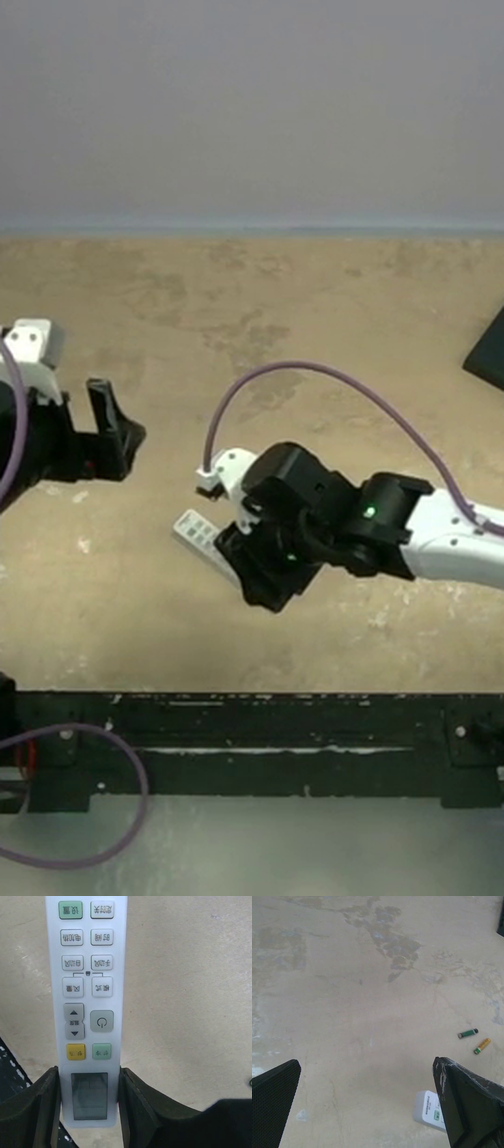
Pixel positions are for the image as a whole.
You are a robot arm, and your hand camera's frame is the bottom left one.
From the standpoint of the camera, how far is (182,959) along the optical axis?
213 mm

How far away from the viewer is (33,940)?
0.699 ft

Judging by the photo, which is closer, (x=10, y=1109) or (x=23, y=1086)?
(x=10, y=1109)

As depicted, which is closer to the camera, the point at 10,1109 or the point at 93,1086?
the point at 10,1109

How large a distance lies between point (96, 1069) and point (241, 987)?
0.522 ft

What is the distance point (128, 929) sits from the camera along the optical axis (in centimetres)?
20.9

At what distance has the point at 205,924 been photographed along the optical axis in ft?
0.68

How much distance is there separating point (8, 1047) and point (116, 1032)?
0.565 ft

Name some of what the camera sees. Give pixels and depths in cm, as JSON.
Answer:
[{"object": "remote control", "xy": [88, 985], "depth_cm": 10.6}]

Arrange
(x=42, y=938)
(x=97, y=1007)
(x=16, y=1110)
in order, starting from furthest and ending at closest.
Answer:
(x=42, y=938), (x=97, y=1007), (x=16, y=1110)

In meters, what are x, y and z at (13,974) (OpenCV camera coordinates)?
(-0.116, -0.049, 0.220)

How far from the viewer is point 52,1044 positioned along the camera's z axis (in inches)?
9.18

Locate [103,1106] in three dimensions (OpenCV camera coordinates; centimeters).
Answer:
(-1.4, 5.1, 13.6)

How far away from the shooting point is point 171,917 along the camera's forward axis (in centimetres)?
20.6

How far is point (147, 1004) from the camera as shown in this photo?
8.73 inches

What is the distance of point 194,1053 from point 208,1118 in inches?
7.72

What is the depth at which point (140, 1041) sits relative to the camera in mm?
229

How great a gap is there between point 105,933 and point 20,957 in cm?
15.4
